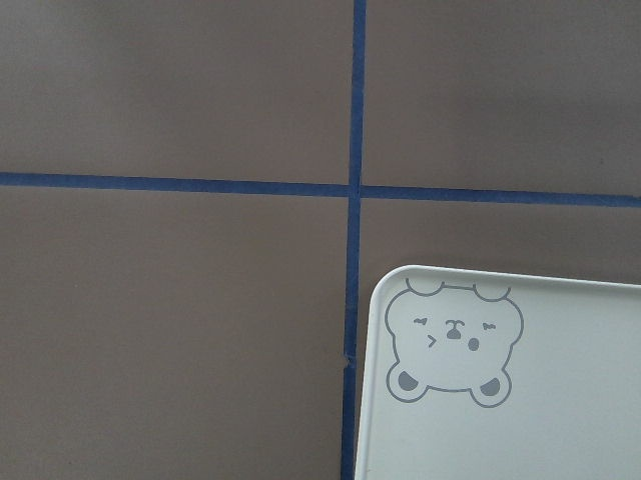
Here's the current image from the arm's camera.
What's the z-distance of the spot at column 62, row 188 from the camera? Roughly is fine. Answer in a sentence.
From the viewpoint of this photo, the spot at column 62, row 188 is 36 centimeters away.
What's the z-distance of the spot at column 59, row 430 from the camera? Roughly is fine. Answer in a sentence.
From the viewpoint of this photo, the spot at column 59, row 430 is 36 centimeters away.
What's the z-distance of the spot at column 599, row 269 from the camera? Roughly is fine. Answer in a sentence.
From the viewpoint of this photo, the spot at column 599, row 269 is 39 centimeters away.
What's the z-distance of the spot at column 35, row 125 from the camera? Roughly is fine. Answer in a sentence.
From the viewpoint of this photo, the spot at column 35, row 125 is 36 centimeters away.
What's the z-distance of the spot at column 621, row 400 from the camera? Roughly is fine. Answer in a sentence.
From the viewpoint of this photo, the spot at column 621, row 400 is 38 centimeters away.
